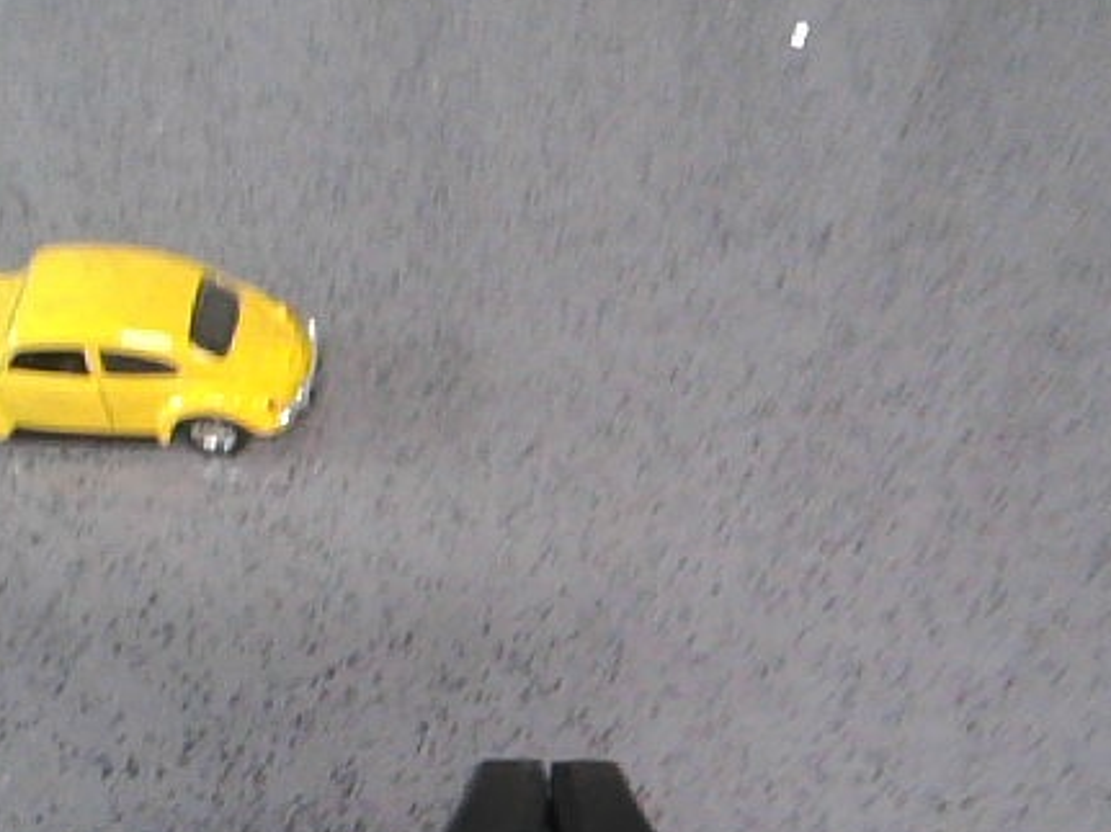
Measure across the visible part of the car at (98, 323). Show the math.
Real size ≈ 4.8 cm
Endpoints: (96, 433), (101, 245)
Size in the image = √((101 − 96)² + (433 − 245)²) = 188 px
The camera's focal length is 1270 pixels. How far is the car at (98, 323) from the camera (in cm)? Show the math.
Depth = focal length × real size / size in the image = 1270 × 4.8 / 188 = 32.4 cm
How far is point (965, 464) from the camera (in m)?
0.347
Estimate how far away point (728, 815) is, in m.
0.286
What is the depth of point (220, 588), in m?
0.317
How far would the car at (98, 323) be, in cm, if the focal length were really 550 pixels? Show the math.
Depth = focal length × real size / size in the image = 550 × 4.8 / 188 = 14.0 cm
